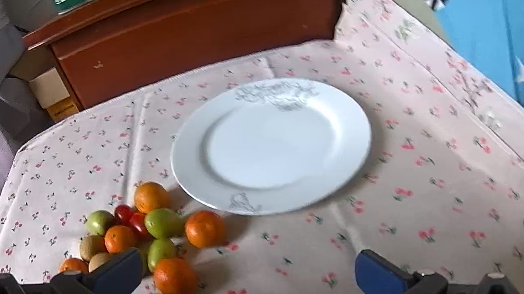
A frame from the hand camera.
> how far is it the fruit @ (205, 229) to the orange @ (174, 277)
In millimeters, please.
Just about 47mm.
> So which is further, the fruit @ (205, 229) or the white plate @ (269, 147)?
Probably the white plate.
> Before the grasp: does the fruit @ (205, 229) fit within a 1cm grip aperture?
no
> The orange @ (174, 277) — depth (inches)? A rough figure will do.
I'd estimate 9in.
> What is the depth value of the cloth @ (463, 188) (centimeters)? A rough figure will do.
Roughly 24cm.
